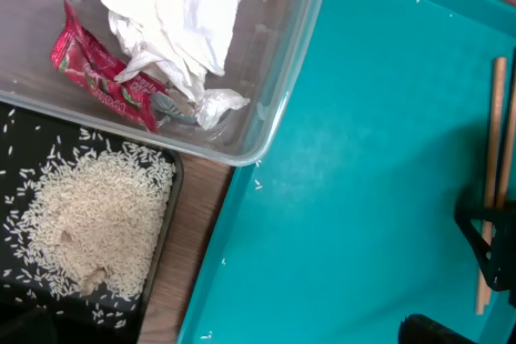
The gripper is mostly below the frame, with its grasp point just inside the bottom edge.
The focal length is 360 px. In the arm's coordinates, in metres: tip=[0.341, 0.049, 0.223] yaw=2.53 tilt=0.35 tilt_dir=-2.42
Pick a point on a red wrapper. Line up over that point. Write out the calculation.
Red wrapper: at (83, 60)
Spot straight below the gripper: (206, 209)
Offset right in the image ≈ -0.089 m
Offset up in the image ≈ 0.112 m
Image right, in the arm's axes = (cos(yaw), sin(yaw)) = (cos(2.53), sin(2.53)) = (-0.819, 0.574)
Image up, in the arm's axes = (-sin(yaw), cos(yaw)) = (-0.574, -0.819)
Move = offset right * image right + offset up * image up = -0.089 * (-0.819, 0.574) + 0.112 * (-0.574, -0.819) = (0.009, -0.143) m
Goal = tip + move = (0.341, 0.049) + (0.009, -0.143) = (0.350, -0.094) m
Length of the move = sqrt(0.009^2 + (-0.143)^2) = 0.143 m
Already lined up (within 0.02 m)? 0.143 >= 0.02, so no
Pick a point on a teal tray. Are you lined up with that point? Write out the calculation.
Teal tray: at (340, 255)
Spot straight below the gripper: (206, 209)
Offset right in the image ≈ 0.124 m
Offset up in the image ≈ -0.043 m
Image right, in the arm's axes = (cos(yaw), sin(yaw)) = (cos(2.53), sin(2.53)) = (-0.819, 0.574)
Image up, in the arm's axes = (-sin(yaw), cos(yaw)) = (-0.574, -0.819)
Move = offset right * image right + offset up * image up = 0.124 * (-0.819, 0.574) + (-0.043) * (-0.574, -0.819) = (-0.077, 0.106) m
Goal = tip + move = (0.341, 0.049) + (-0.077, 0.106) = (0.264, 0.155) m
Length of the move = sqrt((-0.077)^2 + 0.106^2) = 0.131 m
Lined up (within 0.02 m)? 0.131 >= 0.02, so no
